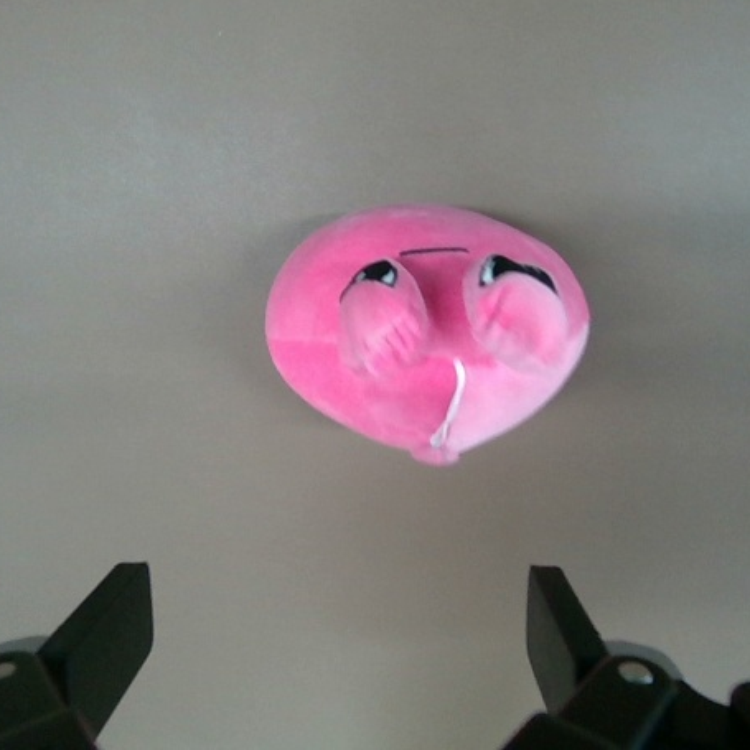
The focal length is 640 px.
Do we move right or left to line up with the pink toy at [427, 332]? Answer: Right
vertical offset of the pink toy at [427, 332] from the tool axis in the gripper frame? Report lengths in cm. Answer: Up by 6.4 cm
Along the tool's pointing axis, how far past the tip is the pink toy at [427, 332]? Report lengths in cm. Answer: 12.7 cm
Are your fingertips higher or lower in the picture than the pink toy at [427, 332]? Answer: Lower
